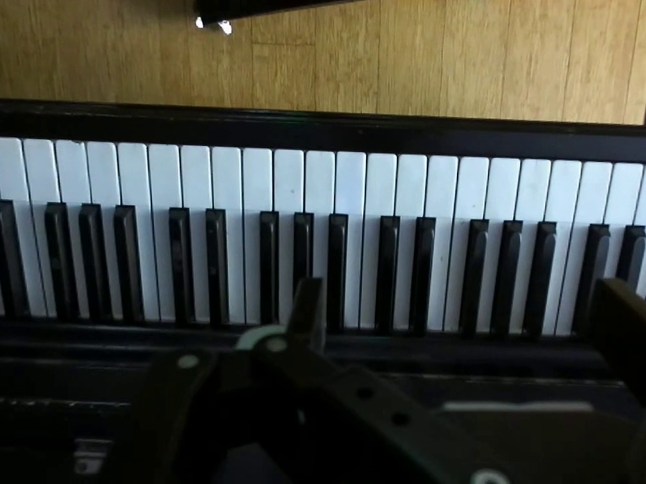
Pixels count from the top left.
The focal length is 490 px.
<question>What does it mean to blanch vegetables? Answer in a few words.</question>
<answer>Boil briefly, then chill quickly</answer>
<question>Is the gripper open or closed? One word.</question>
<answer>Open</answer>
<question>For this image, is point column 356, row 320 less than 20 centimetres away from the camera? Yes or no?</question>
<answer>no</answer>
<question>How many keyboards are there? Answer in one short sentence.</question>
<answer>There is one keyboard.</answer>
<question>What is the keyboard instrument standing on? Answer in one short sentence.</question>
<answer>It is standing on a wooden floor.</answer>
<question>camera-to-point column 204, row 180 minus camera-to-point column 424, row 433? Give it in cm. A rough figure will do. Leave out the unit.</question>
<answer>31</answer>
